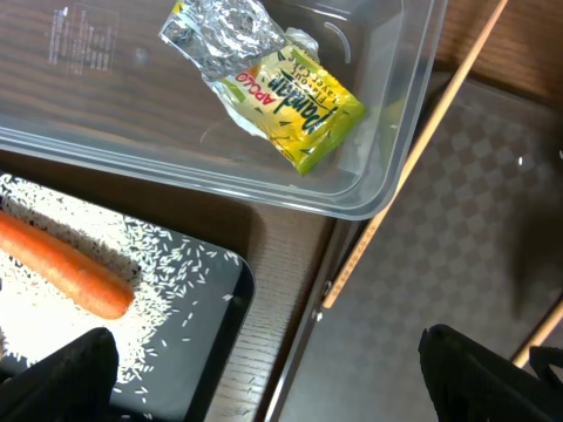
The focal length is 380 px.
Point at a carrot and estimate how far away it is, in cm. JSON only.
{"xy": [81, 277], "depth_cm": 25.7}
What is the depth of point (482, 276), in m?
0.295
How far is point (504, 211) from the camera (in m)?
0.287
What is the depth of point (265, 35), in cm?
22.2
